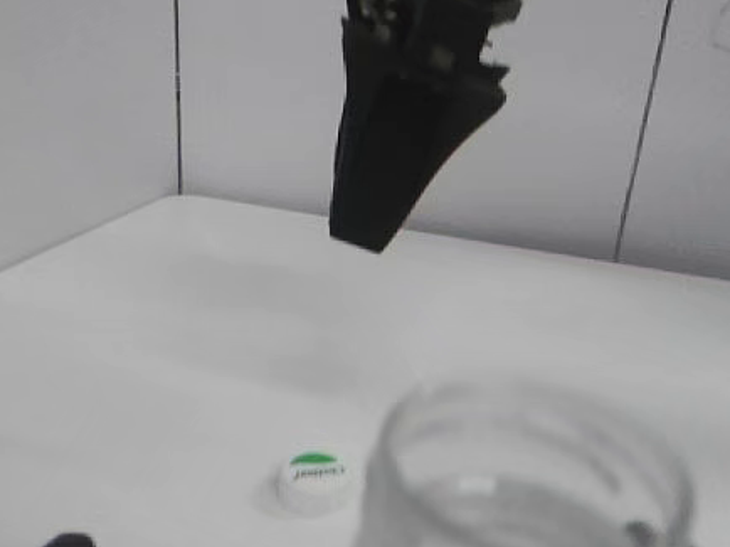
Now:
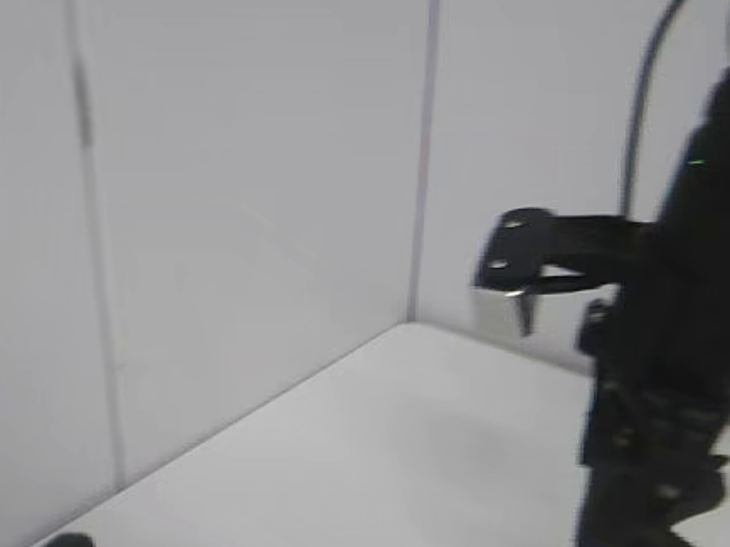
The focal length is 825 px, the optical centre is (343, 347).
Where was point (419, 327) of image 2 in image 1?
[189, 197]
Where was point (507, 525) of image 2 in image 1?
[301, 344]
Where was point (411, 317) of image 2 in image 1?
[178, 191]
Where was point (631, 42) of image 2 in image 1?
out of view
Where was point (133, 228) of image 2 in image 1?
out of view
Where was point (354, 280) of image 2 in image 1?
[97, 128]
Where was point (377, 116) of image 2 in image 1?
out of view
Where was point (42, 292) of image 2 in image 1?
out of view
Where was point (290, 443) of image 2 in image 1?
[31, 300]
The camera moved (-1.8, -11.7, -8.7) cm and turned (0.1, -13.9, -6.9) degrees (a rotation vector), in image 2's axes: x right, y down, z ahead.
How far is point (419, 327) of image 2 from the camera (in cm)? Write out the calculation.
In image 1: (189, 197)
Lens distortion: small
Corrected for the turn = (189, 197) rotated by (-0.1, 13.9, 6.9) degrees = (409, 195)
Parallax in y = 195 − 327 = -132 px
Pixels from centre = 195 − 347 = -152 px
Depth = (focal length × move down − pixels from centre × move ahead) ÷ parallax = (825 × (-11.7) − (-152) × (-8.7)) ÷ (-132) = (-9652.5 − 1322.4) ÷ (-132) = -10974.9 ÷ (-132) = 83.1 cm
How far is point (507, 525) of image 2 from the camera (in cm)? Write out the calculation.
In image 1: (301, 344)
Lens distortion: small
Corrected for the turn = (301, 344) rotated by (-0.1, 13.9, 6.9) degrees = (503, 353)
Parallax in y = 353 − 525 = -172 px
Pixels from centre = 353 − 347 = 6 px
Depth = (focal length × move down − pixels from centre × move ahead) ÷ parallax = (825 × (-11.7) − 6 × (-8.7)) ÷ (-172) = (-9652.5 − (-52.2)) ÷ (-172) = -9600.3 ÷ (-172) = 55.8 cm
